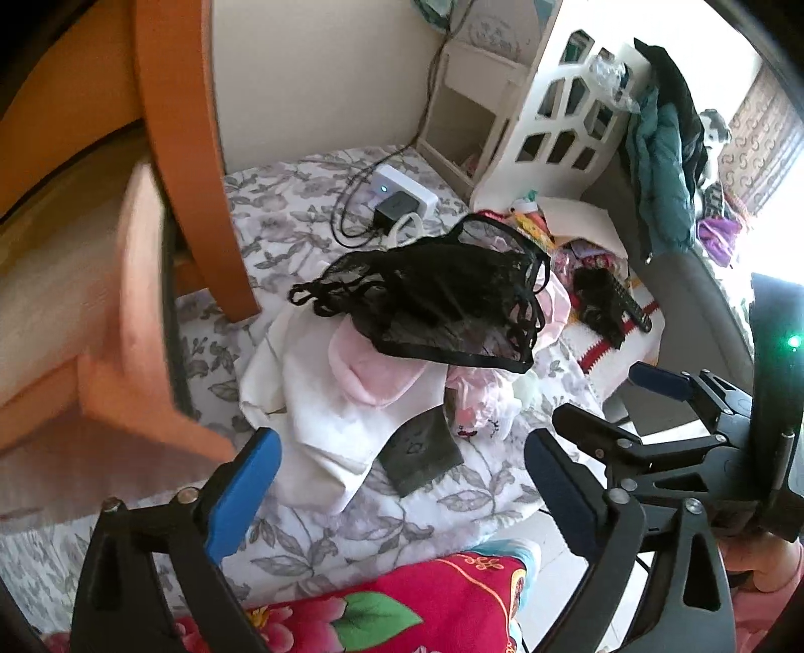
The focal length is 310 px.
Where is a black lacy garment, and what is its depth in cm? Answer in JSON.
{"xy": [453, 298], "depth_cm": 22.3}
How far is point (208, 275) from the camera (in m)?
0.25
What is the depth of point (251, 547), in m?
0.23
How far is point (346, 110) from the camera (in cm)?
47.9
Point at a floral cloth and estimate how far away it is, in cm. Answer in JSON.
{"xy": [294, 554], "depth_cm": 23.9}
